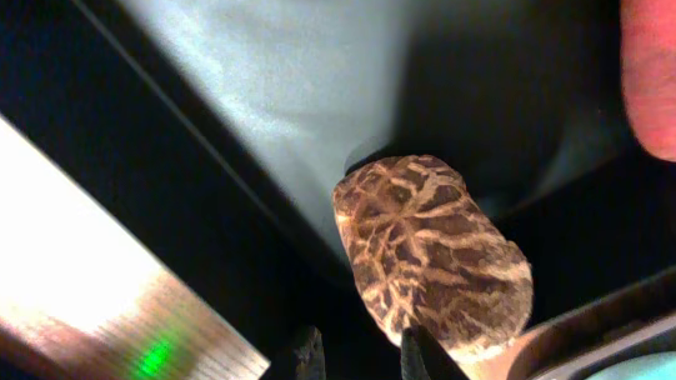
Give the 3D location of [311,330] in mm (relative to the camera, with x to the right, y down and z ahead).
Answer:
(-6, 31, 88)

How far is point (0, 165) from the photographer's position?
0.474 feet

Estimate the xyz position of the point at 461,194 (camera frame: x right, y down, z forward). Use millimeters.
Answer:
(35, 1, 112)

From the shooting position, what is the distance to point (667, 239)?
9.1 centimetres

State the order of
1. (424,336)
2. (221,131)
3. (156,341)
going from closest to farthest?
(424,336)
(221,131)
(156,341)

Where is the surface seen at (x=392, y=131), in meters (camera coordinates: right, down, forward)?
(0.017, -0.017, 0.123)

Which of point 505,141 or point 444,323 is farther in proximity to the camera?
point 505,141

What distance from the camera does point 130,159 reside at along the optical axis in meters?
0.11

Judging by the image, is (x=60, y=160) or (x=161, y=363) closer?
(x=60, y=160)

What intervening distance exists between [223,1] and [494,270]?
0.325ft

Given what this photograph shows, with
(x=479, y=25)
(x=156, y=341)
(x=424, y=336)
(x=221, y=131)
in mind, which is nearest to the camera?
(x=424, y=336)

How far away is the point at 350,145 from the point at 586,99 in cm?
6.9

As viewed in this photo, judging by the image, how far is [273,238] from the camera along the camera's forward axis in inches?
5.47

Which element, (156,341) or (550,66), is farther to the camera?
(156,341)

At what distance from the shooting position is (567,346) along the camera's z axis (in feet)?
0.48

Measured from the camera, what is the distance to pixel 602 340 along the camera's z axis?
0.451ft

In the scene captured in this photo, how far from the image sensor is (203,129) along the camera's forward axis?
0.424 feet

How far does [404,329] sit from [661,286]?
0.334 ft

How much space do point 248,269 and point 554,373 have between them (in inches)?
4.53

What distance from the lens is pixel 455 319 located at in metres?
0.09

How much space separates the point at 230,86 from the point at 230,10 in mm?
21

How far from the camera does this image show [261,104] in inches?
4.83

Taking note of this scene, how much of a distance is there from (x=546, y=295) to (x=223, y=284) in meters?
0.09
